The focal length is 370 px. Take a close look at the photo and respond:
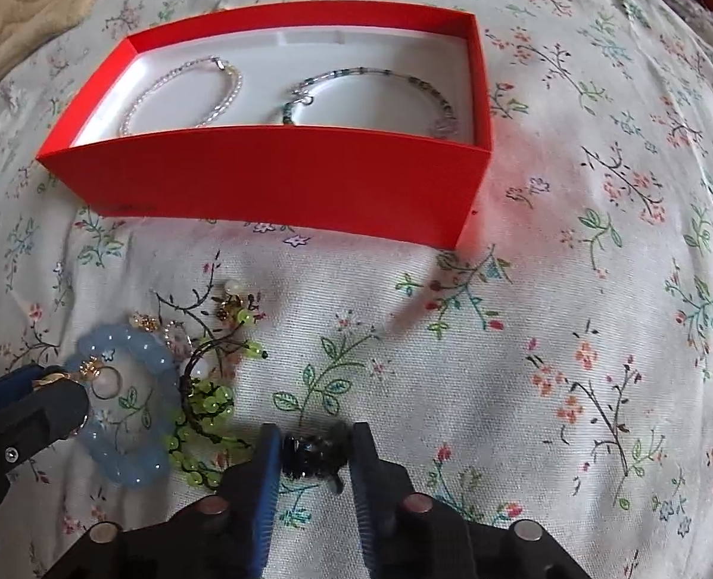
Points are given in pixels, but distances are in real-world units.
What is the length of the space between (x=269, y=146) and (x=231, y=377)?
95 mm

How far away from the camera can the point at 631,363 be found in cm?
13.3

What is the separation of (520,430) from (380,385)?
0.197 ft

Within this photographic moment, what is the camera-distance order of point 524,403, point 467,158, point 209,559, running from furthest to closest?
point 524,403 > point 467,158 > point 209,559

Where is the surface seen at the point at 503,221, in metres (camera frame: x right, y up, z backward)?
(0.070, 0.034, -0.163)

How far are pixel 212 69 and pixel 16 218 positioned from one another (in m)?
0.197

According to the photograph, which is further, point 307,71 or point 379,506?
point 307,71

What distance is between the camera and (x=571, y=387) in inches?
5.13

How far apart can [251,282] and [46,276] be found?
0.146 metres

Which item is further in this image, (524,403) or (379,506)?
(524,403)

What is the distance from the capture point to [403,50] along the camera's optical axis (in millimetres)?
155

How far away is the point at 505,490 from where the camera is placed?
0.397 ft

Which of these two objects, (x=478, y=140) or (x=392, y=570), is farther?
(x=478, y=140)

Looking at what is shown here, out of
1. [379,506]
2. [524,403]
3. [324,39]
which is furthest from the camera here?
[324,39]

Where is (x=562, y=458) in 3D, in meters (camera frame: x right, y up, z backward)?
(0.087, -0.065, -0.122)

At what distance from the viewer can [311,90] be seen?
0.501ft

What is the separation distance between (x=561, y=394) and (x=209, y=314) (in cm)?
15.7

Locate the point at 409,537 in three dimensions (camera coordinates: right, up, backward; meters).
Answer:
(0.013, -0.053, -0.067)

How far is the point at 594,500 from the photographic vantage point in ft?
0.375

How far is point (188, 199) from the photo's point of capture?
156 mm

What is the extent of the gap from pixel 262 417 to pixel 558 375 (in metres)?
0.125

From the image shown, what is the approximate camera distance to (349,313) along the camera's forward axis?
0.152m

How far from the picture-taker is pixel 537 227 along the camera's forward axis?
0.158 m
